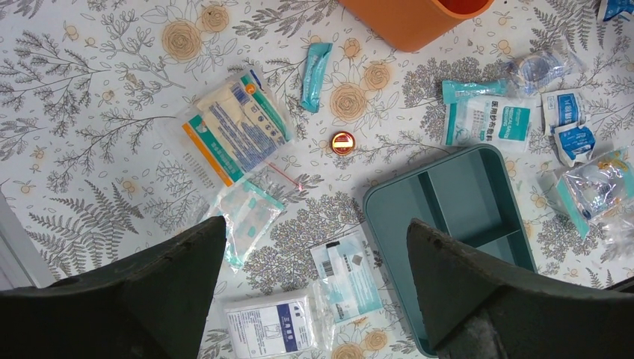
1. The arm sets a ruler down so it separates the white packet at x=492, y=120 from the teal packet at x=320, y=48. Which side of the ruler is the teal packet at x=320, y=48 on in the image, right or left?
Left
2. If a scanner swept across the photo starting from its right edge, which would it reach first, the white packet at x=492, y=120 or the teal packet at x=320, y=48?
The white packet
